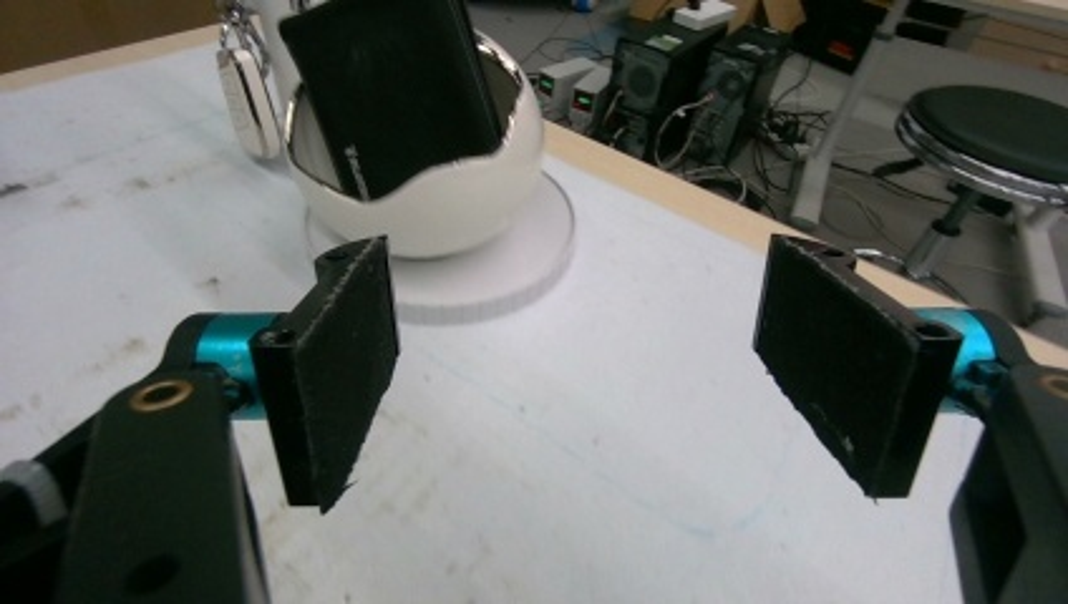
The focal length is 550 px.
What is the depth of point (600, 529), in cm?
22.4
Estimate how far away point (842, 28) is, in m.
2.279
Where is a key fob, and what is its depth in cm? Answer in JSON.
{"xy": [245, 94], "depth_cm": 34.0}
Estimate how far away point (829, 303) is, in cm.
9.2
